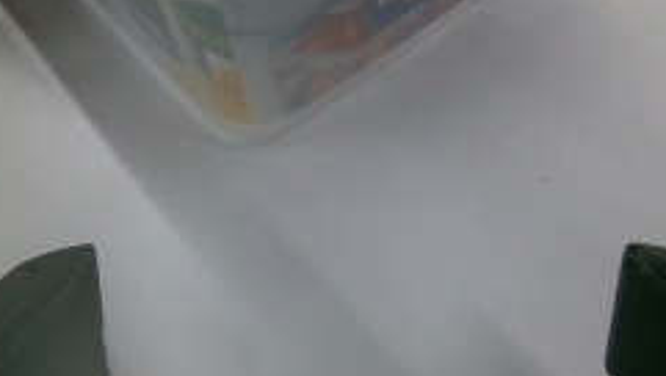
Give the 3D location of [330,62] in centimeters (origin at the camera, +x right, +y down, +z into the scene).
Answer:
(-0.1, -3.2, 15.6)

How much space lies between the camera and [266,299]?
13.8cm

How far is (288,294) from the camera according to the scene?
0.456 feet

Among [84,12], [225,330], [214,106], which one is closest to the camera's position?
[225,330]

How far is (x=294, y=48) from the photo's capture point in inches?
5.61

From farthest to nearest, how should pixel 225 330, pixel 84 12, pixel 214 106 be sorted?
pixel 84 12, pixel 214 106, pixel 225 330

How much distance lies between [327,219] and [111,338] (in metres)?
0.059

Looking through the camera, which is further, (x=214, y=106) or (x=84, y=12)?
(x=84, y=12)

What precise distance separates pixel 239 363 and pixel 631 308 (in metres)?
0.079

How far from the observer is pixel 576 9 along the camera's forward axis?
176mm

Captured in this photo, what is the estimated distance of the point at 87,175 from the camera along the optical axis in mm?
160

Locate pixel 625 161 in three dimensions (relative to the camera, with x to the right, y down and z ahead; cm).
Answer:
(7.1, -0.6, 15.0)

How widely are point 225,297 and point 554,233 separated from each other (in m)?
0.078

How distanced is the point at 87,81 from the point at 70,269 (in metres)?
0.121

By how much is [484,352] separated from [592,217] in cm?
4.2

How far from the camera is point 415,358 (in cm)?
13.0

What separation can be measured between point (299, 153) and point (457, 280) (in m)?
0.053

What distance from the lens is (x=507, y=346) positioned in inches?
5.12

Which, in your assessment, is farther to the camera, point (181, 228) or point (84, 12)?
point (84, 12)

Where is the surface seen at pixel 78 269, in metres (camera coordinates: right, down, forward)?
(-0.031, 0.010, 0.072)

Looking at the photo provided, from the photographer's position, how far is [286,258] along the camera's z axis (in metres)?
0.144

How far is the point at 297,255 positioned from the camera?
5.68 inches

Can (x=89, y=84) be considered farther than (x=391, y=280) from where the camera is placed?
Yes
